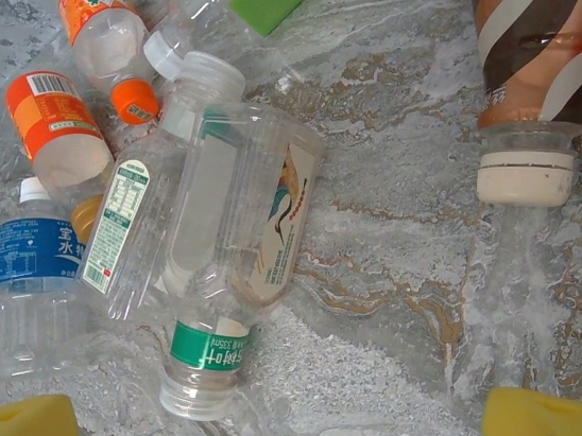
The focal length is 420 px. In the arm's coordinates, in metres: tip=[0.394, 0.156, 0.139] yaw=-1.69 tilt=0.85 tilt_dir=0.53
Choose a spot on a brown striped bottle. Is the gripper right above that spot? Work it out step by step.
Brown striped bottle: pixel (530, 73)
Spot straight below the gripper: (430, 370)
Error right in the image ~ 0.056 m
Error up in the image ~ 0.105 m
Image right, in the arm's axes = (cos(yaw), sin(yaw)) = (cos(-1.69), sin(-1.69)) = (-0.119, -0.993)
Image up, in the arm's axes = (-sin(yaw), cos(yaw)) = (0.993, -0.119)
Move = error right * image right + error up * image up = 0.056 * (-0.119, -0.993) + 0.105 * (0.993, -0.119) = (0.098, -0.068) m
Target = tip + move = (0.394, 0.156) + (0.098, -0.068) = (0.492, 0.088) m
Length of the move = sqrt(0.098**2 + (-0.068)**2) = 0.119 m
Lined up (within 0.02 m)? 0.119 >= 0.02, so no
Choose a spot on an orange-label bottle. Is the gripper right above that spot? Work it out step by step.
Orange-label bottle: pixel (56, 124)
Spot straight below the gripper: (430, 370)
Error right in the image ~ -0.238 m
Error up in the image ~ 0.176 m
Image right, in the arm's axes = (cos(yaw), sin(yaw)) = (cos(-1.69), sin(-1.69)) = (-0.119, -0.993)
Image up, in the arm's axes = (-sin(yaw), cos(yaw)) = (0.993, -0.119)
Move = error right * image right + error up * image up = -0.238 * (-0.119, -0.993) + 0.176 * (0.993, -0.119) = (0.203, 0.215) m
Target = tip + move = (0.394, 0.156) + (0.203, 0.215) = (0.597, 0.371) m
Length of the move = sqrt(0.203**2 + 0.215**2) = 0.296 m
Lined up (within 0.02 m)? 0.296 >= 0.02, so no
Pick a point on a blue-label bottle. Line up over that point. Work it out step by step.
Blue-label bottle: pixel (33, 277)
Spot straight below the gripper: (430, 370)
Error right in the image ~ -0.260 m
Error up in the image ~ 0.063 m
Image right, in the arm's axes = (cos(yaw), sin(yaw)) = (cos(-1.69), sin(-1.69)) = (-0.119, -0.993)
Image up, in the arm's axes = (-sin(yaw), cos(yaw)) = (0.993, -0.119)
Move = error right * image right + error up * image up = -0.260 * (-0.119, -0.993) + 0.063 * (0.993, -0.119) = (0.093, 0.251) m
Target = tip + move = (0.394, 0.156) + (0.093, 0.251) = (0.487, 0.407) m
Length of the move = sqrt(0.093**2 + 0.251**2) = 0.268 m
Already lined up (within 0.02 m)? 0.268 >= 0.02, so no
